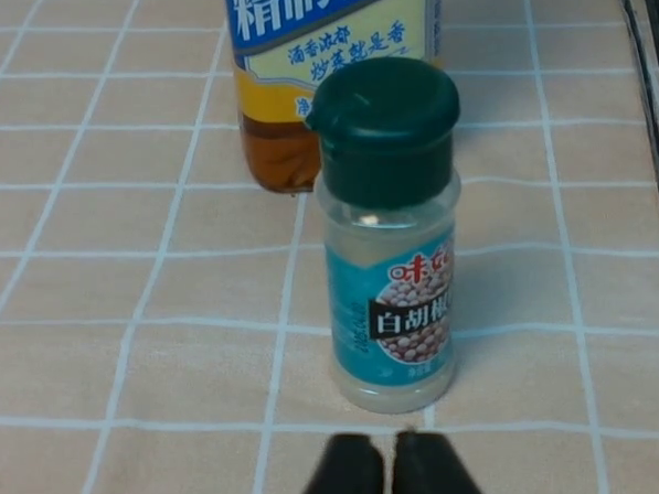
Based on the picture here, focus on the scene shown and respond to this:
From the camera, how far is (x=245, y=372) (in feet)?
1.035

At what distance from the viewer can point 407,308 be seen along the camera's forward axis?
0.267 meters

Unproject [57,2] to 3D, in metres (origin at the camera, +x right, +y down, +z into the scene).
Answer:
(-0.136, -0.123, 0.508)

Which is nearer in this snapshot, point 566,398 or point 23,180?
point 566,398

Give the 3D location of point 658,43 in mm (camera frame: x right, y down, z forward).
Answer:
(129, -80, 387)

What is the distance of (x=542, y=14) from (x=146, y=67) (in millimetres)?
188

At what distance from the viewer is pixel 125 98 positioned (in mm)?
441

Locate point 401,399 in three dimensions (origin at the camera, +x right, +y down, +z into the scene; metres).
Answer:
(0.021, 0.045, 0.295)

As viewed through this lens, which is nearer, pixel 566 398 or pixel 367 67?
pixel 367 67

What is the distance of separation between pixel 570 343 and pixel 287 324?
3.63 inches

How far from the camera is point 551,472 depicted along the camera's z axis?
11.06 inches

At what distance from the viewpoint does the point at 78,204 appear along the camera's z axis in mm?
386

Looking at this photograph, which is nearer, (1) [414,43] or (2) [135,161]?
(1) [414,43]

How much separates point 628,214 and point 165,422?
183 mm

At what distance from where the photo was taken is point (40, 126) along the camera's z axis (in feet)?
1.406

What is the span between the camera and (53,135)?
0.422 meters

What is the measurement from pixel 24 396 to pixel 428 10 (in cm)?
18.3

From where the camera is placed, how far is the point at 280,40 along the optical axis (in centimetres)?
33.9

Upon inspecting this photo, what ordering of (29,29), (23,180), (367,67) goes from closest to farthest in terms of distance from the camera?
(367,67) → (23,180) → (29,29)

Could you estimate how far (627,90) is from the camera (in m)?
0.424

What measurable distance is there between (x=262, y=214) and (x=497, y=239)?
8.8 cm

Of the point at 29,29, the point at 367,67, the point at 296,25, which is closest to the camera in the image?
the point at 367,67
